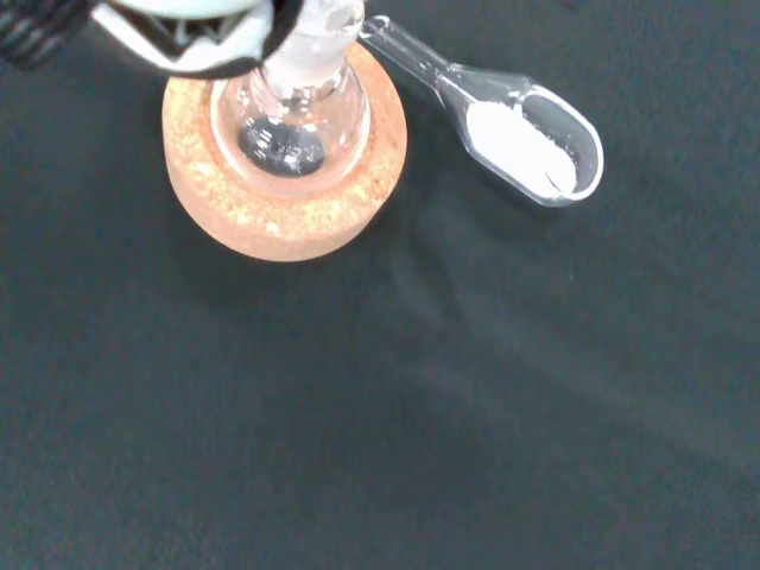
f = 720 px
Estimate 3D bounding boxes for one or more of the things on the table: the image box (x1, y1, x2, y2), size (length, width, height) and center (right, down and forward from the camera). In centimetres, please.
1. clear plastic scoop: [360, 15, 603, 207]; [10.5, 3.1, 2.2]; [3.8, -6.7, 27.6] cm

